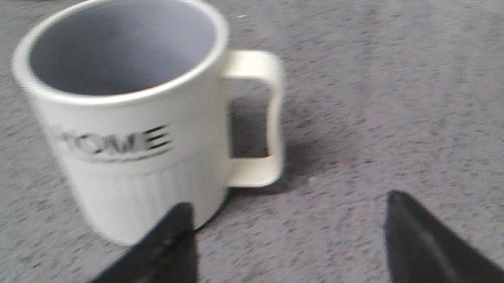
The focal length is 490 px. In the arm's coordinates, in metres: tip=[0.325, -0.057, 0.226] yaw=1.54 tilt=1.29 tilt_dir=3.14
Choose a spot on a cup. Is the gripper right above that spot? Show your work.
Cup: pixel (134, 114)
Going straight down, the gripper lands: below the image
Offset right in the image ≈ -0.053 m
Offset up in the image ≈ 0.055 m
Image right, in the arm's axes = (cos(yaw), sin(yaw)) = (cos(1.54), sin(1.54)) = (0.031, 1.000)
Image up, in the arm's axes = (-sin(yaw), cos(yaw)) = (-1.000, 0.031)
Move = offset right * image right + offset up * image up = -0.053 * (0.031, 1.000) + 0.055 * (-1.000, 0.031) = (-0.057, -0.051) m
Goal = tip + move = (0.325, -0.057) + (-0.057, -0.051) = (0.268, -0.108) m
Distance to move = sqrt((-0.057)^2 + (-0.051)^2) = 0.076 m
Lined up (within 0.02 m)? 0.076 >= 0.02, so no
